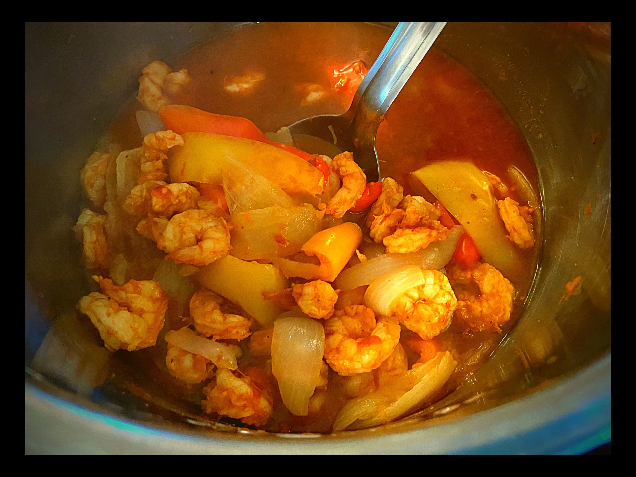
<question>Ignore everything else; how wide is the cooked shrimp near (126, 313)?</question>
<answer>3.0 cm</answer>
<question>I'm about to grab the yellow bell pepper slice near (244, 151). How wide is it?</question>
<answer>1.9 cm</answer>
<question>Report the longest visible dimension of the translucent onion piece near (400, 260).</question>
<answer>5.1 cm</answer>
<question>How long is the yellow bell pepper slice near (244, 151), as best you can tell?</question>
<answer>5.9 cm</answer>
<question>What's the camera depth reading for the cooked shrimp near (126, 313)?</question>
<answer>17.7 cm</answer>
